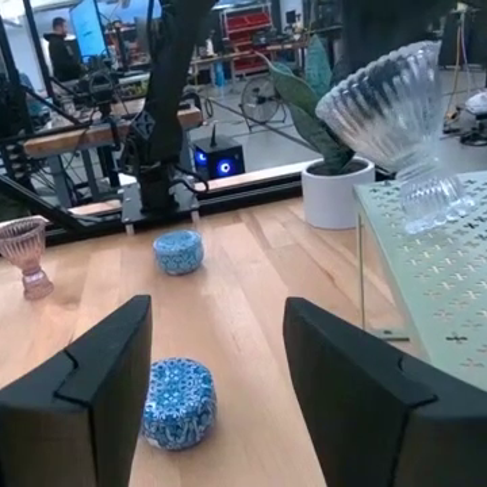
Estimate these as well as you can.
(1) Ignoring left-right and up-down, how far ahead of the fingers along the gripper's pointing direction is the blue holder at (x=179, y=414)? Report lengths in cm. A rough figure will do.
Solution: Approximately 14 cm
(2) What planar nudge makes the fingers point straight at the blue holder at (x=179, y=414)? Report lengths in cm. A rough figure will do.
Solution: 1 cm left, 15 cm down
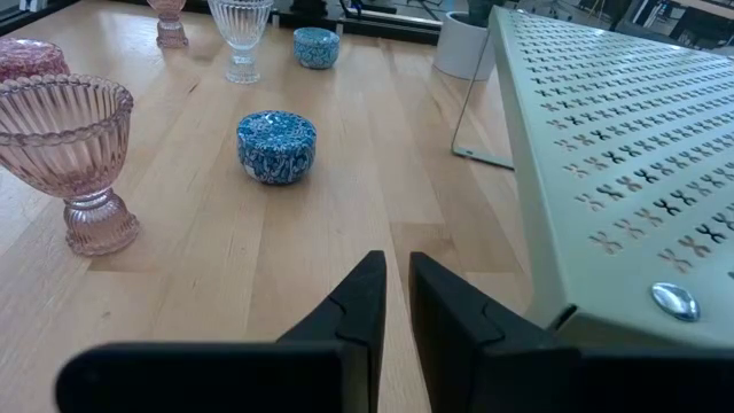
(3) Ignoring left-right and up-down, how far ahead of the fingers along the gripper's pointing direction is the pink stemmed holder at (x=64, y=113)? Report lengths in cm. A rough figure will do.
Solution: Approximately 11 cm
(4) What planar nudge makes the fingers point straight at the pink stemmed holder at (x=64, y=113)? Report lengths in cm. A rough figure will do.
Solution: 17 cm left, 3 cm up
